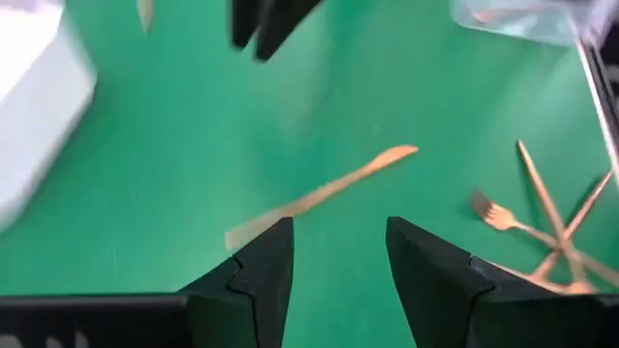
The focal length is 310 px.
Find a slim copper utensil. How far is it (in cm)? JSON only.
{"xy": [246, 232], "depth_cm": 28.9}
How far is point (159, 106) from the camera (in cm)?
34.5
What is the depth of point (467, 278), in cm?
6.4
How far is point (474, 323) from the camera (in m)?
0.059
